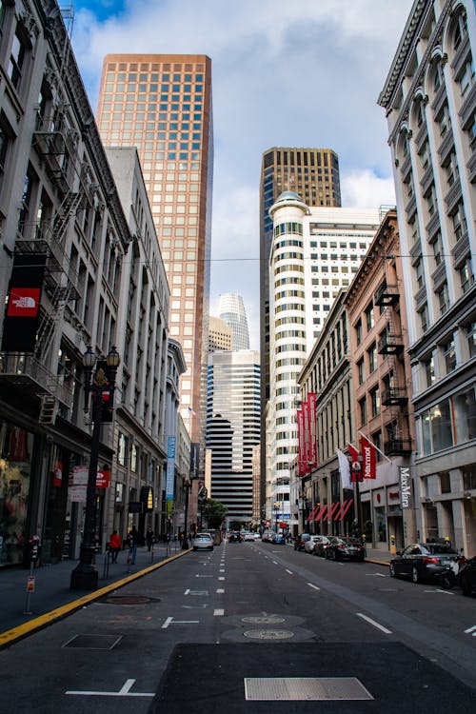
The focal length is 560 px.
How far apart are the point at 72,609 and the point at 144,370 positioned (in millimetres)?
40984

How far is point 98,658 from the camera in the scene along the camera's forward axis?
8352 millimetres

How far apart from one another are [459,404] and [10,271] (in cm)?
2411

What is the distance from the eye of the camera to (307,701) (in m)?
6.32

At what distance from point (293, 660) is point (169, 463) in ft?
210

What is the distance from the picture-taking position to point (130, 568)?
80.5ft

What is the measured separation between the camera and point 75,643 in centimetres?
935

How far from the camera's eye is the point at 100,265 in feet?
114

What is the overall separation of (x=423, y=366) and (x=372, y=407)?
12596 mm

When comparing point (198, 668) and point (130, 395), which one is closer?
point (198, 668)

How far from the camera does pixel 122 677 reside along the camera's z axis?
7344 mm

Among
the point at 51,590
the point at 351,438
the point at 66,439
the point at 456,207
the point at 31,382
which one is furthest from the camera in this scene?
the point at 351,438

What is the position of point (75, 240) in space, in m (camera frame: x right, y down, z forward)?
(-8.53, -6.13, 29.52)

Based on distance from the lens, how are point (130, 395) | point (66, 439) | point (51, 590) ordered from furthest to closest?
1. point (130, 395)
2. point (66, 439)
3. point (51, 590)

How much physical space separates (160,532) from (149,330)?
24958 millimetres

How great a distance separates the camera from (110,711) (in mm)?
6023

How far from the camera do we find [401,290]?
42.0 m

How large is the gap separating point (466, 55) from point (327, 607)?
31.2 meters

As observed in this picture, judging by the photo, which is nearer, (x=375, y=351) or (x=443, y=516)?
(x=443, y=516)

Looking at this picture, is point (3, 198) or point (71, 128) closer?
point (3, 198)

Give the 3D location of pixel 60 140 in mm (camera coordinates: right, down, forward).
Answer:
(-7405, -9033, 23422)

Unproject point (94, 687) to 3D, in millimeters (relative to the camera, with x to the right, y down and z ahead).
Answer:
(-1751, 4043, 6863)

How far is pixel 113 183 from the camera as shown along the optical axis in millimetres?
37031
